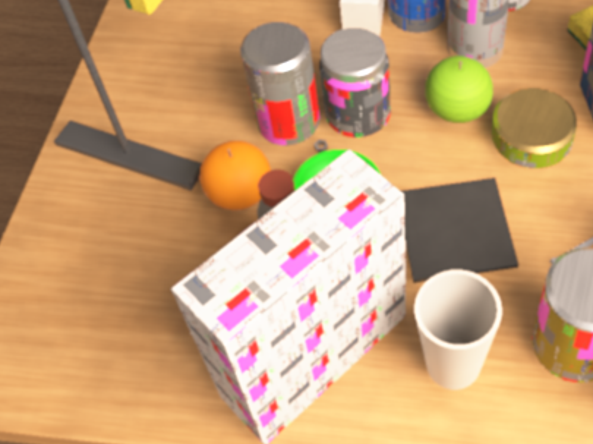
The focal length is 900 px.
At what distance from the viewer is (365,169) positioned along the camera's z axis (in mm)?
669

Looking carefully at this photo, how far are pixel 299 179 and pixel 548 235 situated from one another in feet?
0.816

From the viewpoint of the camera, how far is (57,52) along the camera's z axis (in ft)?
6.617

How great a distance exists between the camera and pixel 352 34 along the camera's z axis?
87.6 centimetres

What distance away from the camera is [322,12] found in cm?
103.7

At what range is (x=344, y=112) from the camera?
0.895 metres

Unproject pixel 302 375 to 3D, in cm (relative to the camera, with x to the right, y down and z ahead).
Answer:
(0.6, 12.2, 73.5)

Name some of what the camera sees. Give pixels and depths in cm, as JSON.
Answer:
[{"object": "jar", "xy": [355, 82], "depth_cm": 85.8}, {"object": "tile", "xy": [457, 229], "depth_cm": 85.4}, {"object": "cup", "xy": [457, 321], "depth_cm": 77.4}]

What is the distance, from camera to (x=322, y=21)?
1.030 m

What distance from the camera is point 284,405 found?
2.453 ft

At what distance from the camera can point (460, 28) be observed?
0.926m

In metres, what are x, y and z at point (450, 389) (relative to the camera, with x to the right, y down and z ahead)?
(0.133, 0.144, 0.779)

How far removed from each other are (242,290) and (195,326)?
0.169 feet
